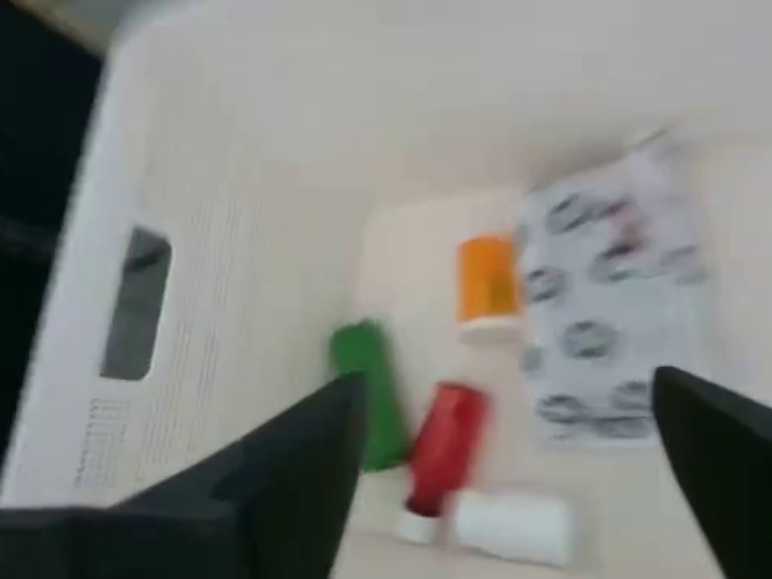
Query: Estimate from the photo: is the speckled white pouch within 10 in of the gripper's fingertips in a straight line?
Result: Yes.
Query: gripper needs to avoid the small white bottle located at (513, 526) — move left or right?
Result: left
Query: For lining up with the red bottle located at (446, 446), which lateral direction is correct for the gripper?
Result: left
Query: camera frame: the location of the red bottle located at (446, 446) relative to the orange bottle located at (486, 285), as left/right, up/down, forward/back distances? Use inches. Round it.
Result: left: 1, down: 4 and back: 0
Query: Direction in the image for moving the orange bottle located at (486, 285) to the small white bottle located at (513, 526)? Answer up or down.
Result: down
